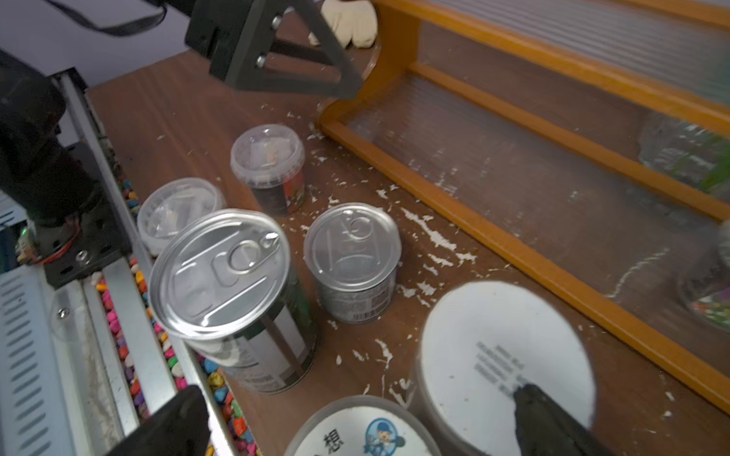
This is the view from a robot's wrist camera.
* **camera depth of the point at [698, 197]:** 13 in
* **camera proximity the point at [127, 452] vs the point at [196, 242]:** The point at [127, 452]
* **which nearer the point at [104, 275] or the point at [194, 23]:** The point at [194, 23]
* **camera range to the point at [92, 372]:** 10 in
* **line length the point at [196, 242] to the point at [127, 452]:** 5 in
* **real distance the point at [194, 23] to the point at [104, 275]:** 10 in
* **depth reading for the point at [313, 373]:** 10 in
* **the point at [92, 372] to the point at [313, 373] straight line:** 7 in
